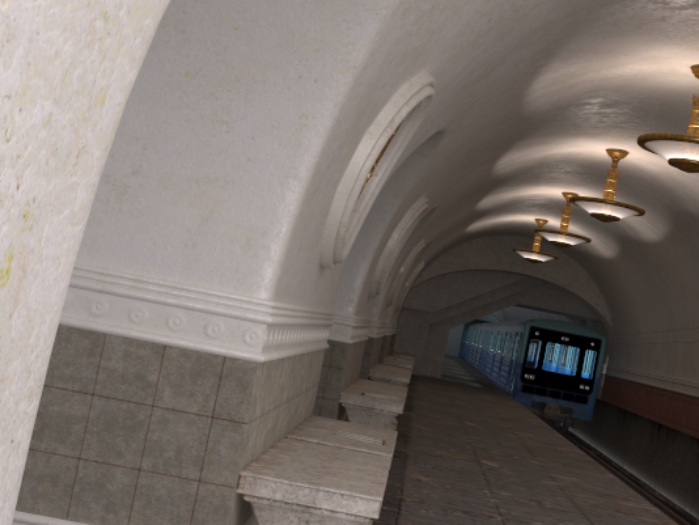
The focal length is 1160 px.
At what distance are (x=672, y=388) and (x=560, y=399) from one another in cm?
797

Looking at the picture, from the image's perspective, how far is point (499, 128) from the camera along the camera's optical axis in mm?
11776

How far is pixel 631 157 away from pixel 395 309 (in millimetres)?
9756

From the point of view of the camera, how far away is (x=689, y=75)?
10499 millimetres

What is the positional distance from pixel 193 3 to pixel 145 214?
0.90 m

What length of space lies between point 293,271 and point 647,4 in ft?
13.5

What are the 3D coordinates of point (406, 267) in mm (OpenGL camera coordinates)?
(888, -81, -17994)

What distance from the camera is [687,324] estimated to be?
812 inches

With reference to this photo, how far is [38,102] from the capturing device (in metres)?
1.79

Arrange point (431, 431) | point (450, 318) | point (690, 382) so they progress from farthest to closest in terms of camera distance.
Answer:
point (450, 318)
point (690, 382)
point (431, 431)

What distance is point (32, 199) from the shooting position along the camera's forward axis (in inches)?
73.8

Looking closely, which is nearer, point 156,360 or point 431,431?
point 156,360

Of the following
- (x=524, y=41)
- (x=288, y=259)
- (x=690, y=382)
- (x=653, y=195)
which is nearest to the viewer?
(x=288, y=259)

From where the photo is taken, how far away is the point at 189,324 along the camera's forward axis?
4.91 meters

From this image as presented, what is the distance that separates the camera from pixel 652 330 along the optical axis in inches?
944

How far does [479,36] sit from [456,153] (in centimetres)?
465

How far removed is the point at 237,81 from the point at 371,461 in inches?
88.8

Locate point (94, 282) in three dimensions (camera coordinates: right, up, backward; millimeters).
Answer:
(-1047, -82, -4941)

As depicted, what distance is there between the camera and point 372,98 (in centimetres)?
551

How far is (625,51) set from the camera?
9658 mm

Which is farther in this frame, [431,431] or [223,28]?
[431,431]

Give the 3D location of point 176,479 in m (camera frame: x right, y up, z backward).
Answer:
(-0.71, -0.90, -4.88)

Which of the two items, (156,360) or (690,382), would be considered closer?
(156,360)
